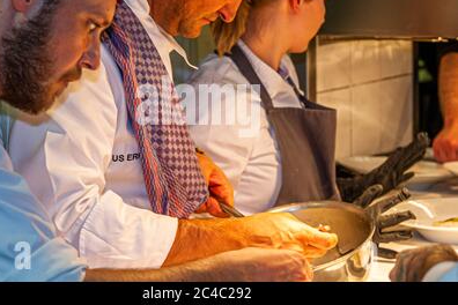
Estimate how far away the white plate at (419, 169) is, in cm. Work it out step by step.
Edge pixels: (340, 163), (457, 174)
Actual size: about 31.1 cm
Apparent size = sqrt((457 - 340)^2 + (174 - 163)^2) = 118 px
Focal length: about 1040 px
Depth = focal length * actual size / apparent size = 1040 * 31.1 / 118 = 274.1 cm
